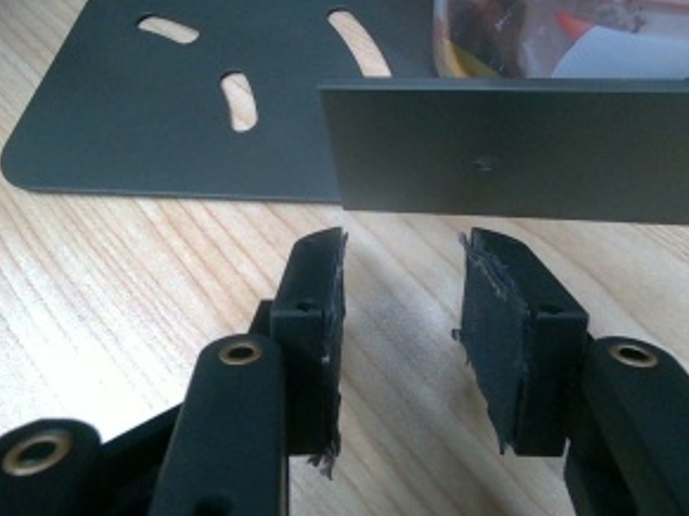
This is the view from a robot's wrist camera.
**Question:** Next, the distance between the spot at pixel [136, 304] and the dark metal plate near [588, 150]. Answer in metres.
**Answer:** 0.105 metres

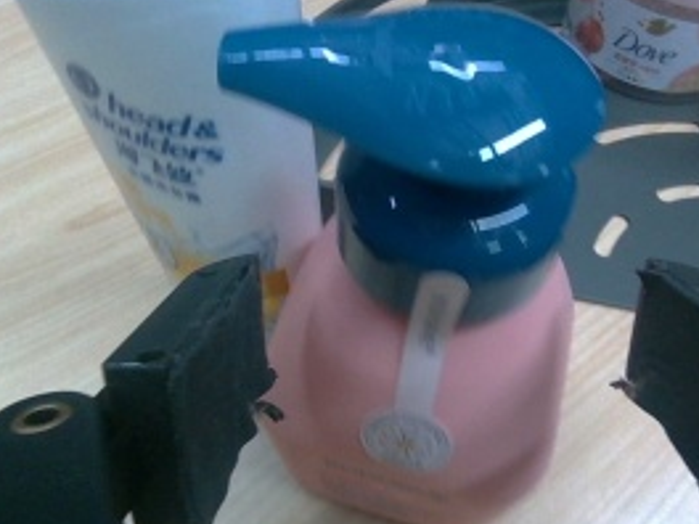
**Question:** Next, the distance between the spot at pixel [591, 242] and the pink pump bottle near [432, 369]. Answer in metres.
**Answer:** 0.162 metres

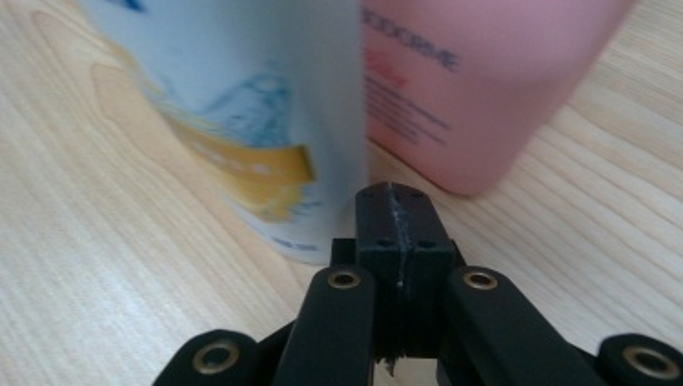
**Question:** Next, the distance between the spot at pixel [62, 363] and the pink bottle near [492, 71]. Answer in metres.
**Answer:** 0.149 metres

